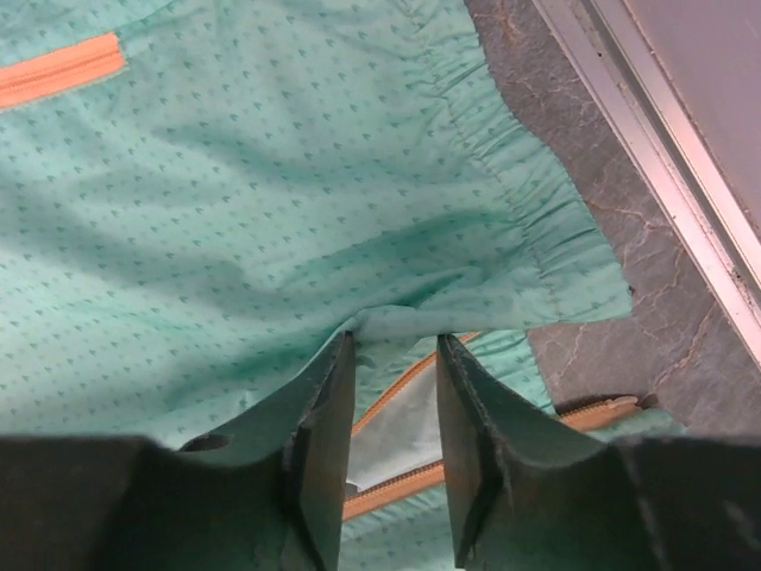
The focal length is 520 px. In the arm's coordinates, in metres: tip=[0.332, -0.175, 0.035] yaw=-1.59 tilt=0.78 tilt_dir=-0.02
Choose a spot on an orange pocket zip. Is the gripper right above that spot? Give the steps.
Orange pocket zip: at (30, 80)
Where the gripper would land: (395, 336)
Error right in the image ~ -0.117 m
Error up in the image ~ 0.082 m
Image right, in the arm's axes = (cos(yaw), sin(yaw)) = (cos(-1.59), sin(-1.59)) = (-0.019, -1.000)
Image up, in the arm's axes = (-sin(yaw), cos(yaw)) = (1.000, -0.019)
Move = error right * image right + error up * image up = -0.117 * (-0.019, -1.000) + 0.082 * (1.000, -0.019) = (0.084, 0.115) m
Goal = tip + move = (0.332, -0.175) + (0.084, 0.115) = (0.416, -0.060) m
Length of the move = sqrt(0.084**2 + 0.115**2) = 0.142 m
Lined up (within 0.02 m)? 0.142 >= 0.02, so no
